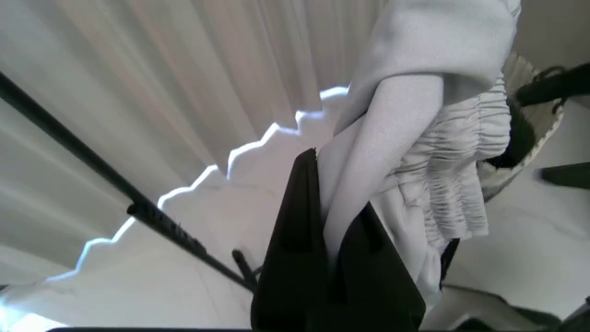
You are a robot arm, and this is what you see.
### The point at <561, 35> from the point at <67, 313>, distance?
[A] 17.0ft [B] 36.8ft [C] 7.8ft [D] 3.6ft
C

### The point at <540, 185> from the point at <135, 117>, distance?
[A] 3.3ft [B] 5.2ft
B

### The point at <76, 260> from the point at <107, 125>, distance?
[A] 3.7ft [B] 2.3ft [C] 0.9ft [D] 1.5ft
B

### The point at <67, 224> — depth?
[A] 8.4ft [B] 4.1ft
B

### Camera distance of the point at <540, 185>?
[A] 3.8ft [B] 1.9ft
A

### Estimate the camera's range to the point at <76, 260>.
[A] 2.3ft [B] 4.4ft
B

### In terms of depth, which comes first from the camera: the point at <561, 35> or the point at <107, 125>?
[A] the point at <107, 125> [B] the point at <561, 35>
A

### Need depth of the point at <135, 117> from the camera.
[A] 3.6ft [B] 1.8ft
A

